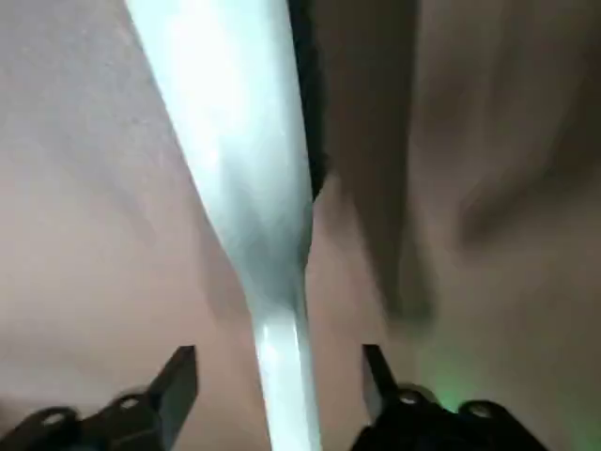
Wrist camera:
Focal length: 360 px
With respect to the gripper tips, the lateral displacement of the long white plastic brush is 10 millimetres to the left.
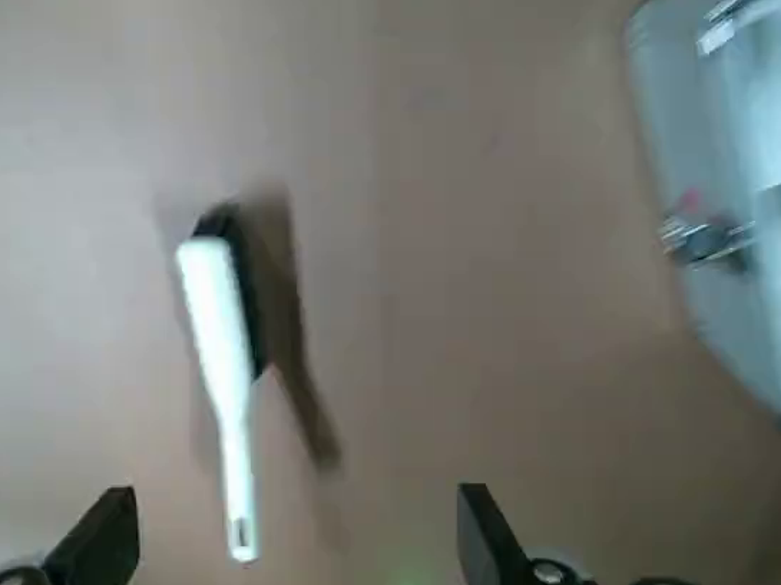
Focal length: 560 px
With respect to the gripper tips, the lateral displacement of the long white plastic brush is 83 millimetres to the left.
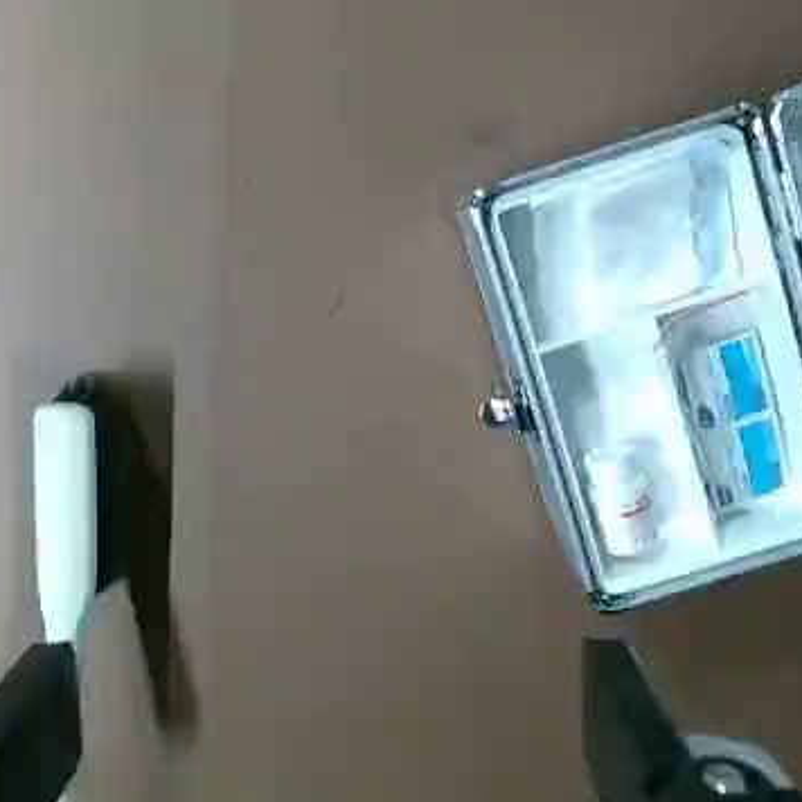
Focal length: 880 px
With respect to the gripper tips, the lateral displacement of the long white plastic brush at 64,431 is 192 millimetres to the left.
